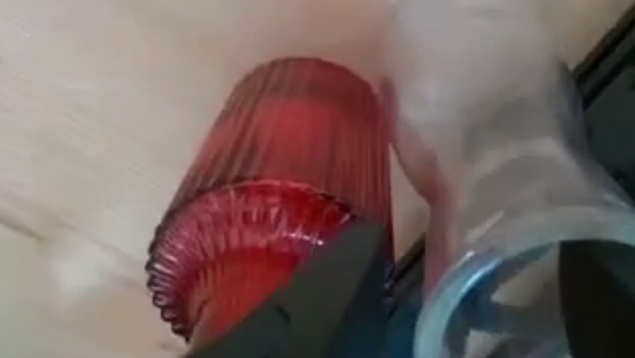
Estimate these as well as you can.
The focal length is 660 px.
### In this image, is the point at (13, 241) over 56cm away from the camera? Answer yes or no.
no

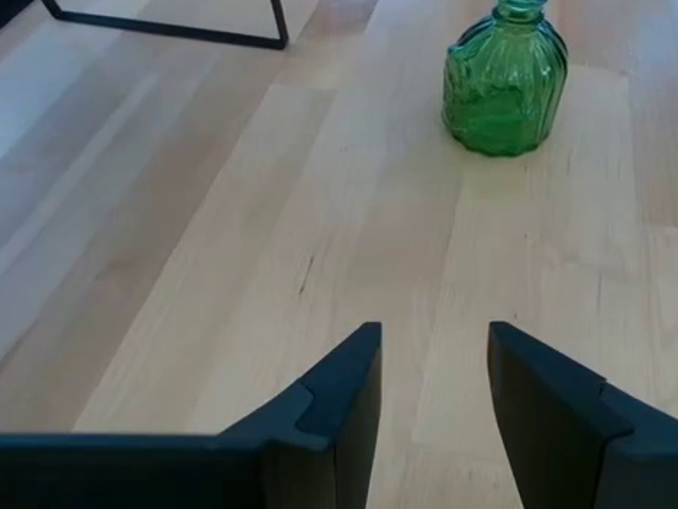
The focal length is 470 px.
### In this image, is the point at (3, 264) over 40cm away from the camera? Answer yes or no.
no

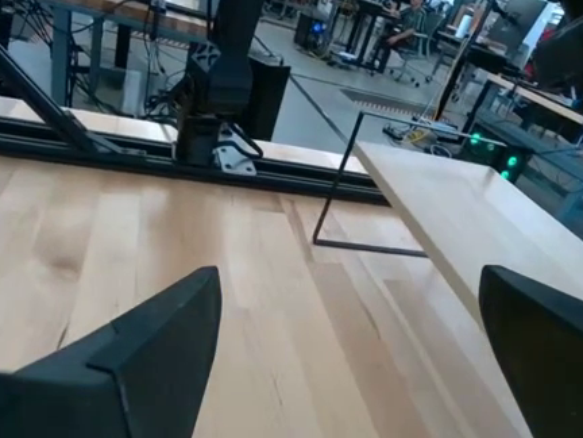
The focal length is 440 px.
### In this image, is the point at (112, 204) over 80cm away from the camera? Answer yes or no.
no

